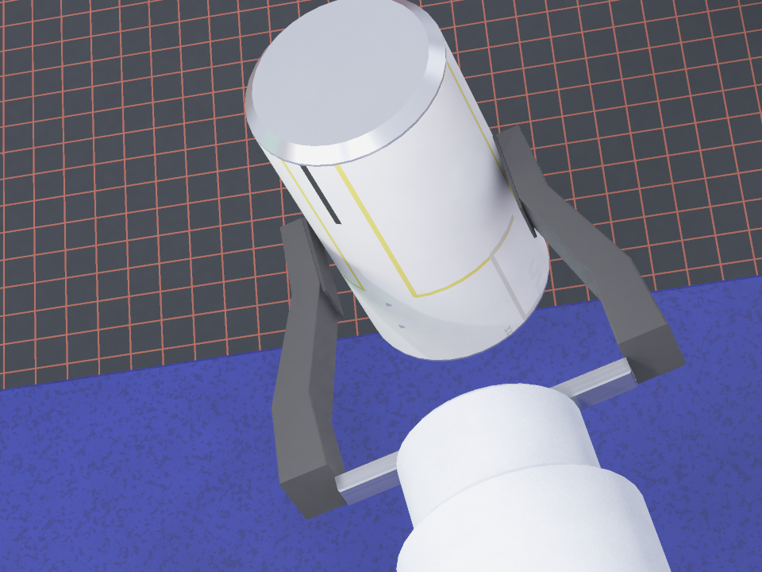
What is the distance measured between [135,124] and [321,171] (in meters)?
1.370

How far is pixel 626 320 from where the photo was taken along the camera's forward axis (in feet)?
2.168

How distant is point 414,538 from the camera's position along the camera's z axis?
0.624 metres

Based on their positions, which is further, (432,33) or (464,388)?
(464,388)

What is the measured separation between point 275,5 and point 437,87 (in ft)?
4.616

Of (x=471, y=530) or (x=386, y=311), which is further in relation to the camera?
(x=386, y=311)

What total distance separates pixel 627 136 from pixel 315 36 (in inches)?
49.61

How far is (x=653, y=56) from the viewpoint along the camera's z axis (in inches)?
77.54

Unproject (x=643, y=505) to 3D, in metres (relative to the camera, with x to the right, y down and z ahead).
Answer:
(0.074, 0.062, 0.631)

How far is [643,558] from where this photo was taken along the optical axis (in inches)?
23.93

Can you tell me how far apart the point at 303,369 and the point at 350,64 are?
9.5 cm

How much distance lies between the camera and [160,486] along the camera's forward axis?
0.959 meters

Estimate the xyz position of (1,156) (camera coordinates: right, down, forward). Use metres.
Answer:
(-0.344, -0.117, 2.034)

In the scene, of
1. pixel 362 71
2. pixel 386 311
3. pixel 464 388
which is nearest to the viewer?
pixel 362 71

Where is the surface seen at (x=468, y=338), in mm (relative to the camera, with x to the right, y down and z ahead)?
(29, 18, 750)

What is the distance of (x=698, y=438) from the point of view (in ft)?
3.045

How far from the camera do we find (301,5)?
2.058 m

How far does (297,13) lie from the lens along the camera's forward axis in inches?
80.89

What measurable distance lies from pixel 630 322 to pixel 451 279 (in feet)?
0.271

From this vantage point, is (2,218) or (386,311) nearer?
(386,311)

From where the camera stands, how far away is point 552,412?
64.4 centimetres

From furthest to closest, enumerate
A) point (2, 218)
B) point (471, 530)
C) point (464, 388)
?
point (2, 218) > point (464, 388) > point (471, 530)

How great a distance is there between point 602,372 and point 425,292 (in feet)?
0.282
